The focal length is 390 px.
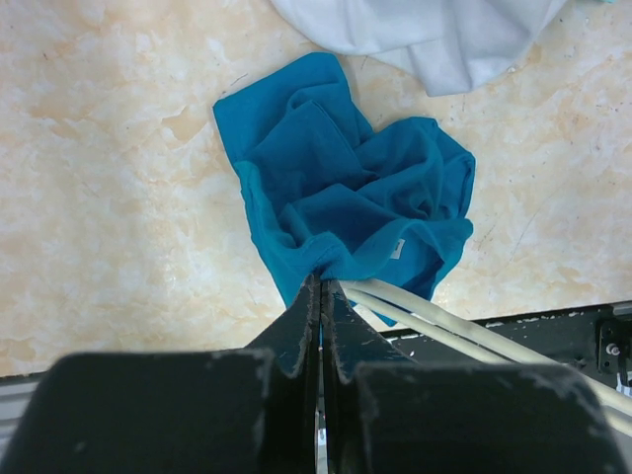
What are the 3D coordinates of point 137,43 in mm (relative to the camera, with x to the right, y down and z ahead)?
(-171, -180, 355)

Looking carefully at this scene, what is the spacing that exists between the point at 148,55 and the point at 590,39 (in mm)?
428

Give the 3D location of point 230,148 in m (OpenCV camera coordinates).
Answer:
(-0.084, -0.083, 0.358)

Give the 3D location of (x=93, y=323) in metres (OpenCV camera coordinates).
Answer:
(-0.247, 0.093, 0.414)

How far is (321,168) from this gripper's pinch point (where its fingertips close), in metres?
0.208

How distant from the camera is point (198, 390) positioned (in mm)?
32

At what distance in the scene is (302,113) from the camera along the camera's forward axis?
12.91 inches

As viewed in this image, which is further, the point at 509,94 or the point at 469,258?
the point at 469,258

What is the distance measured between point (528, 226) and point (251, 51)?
1.114 ft

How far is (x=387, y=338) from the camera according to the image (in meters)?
0.439

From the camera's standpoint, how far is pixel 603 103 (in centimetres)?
39.2

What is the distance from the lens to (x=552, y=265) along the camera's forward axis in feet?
1.410

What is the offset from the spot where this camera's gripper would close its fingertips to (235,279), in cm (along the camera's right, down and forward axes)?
(-9.2, 2.6, 26.3)

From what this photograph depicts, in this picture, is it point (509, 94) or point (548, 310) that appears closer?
point (509, 94)

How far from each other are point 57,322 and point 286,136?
320 millimetres

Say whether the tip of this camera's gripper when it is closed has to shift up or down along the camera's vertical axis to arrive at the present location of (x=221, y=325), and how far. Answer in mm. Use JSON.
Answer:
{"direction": "down", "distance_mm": 77}

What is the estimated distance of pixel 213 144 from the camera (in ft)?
1.245

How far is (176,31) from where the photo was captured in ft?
1.162

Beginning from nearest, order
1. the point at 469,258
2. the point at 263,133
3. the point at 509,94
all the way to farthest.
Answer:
the point at 263,133 → the point at 509,94 → the point at 469,258

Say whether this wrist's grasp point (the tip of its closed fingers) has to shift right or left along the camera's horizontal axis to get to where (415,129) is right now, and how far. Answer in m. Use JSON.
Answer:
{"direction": "right", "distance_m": 0.083}

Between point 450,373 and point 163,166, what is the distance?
1.298 ft

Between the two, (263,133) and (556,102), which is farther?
(556,102)

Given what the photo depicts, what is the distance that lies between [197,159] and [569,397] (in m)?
0.389

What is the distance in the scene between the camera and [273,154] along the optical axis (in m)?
0.341

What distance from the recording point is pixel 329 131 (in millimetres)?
330

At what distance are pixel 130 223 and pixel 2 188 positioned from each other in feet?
0.415

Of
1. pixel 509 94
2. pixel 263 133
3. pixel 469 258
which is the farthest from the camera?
pixel 469 258
